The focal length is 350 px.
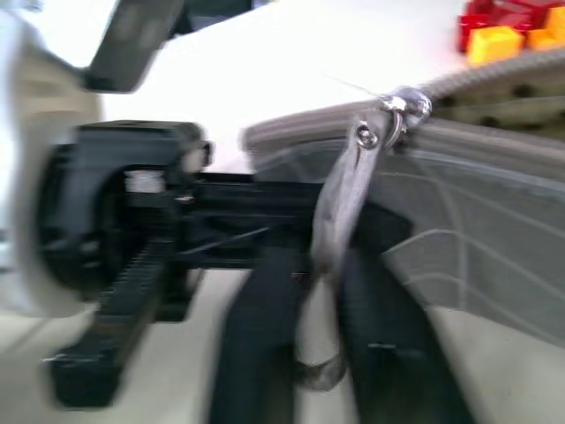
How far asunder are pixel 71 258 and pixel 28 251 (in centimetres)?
1.1

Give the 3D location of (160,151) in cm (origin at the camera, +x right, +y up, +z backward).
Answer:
(-3.3, 1.7, -9.6)

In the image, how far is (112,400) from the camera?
0.245ft

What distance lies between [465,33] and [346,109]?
34.3 cm

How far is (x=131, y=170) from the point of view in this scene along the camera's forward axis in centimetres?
9.7

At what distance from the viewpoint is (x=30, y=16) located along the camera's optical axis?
0.086 metres

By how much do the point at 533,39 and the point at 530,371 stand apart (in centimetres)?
34.4

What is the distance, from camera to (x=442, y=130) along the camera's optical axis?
0.262 ft

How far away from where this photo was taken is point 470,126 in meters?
0.079

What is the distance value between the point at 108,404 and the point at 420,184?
3.59 inches

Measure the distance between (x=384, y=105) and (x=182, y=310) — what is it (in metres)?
0.080

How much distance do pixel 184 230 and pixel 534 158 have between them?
91 millimetres

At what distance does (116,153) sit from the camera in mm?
94

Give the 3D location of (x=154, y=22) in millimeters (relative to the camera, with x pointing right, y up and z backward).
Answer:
(-35, 54, -98)

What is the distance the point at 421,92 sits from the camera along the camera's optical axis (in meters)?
0.080

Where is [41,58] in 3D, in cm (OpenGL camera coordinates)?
(-6.1, 4.0, -8.9)

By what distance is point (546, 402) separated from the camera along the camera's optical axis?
0.131 meters

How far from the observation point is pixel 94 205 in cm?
9.5

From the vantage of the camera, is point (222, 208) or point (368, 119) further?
point (222, 208)
